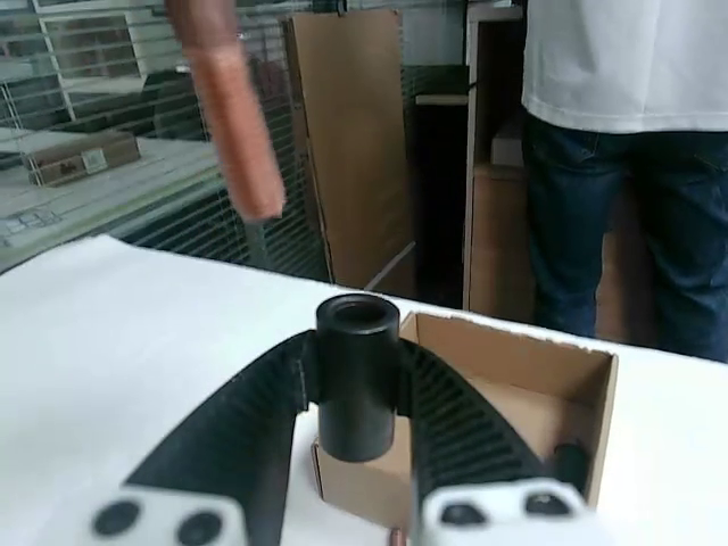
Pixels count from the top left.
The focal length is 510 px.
### Could you check which is nearer to the camera, the sleeve at (357, 379) or point (571, 400)?
the sleeve at (357, 379)

### the depth at point (695, 73)? A rough figure will do. Don't use digits.
eighty centimetres

### Tell me the distance from the camera to point (418, 225). A rough figure will do. Don't use digits.
one hundred ninety-six centimetres

### between point (512, 358) and point (501, 167) which is further from camera
point (501, 167)

### Depth of point (367, 32) from the viewer? A rough figure will do. Don't use digits.
one hundred thirty-four centimetres

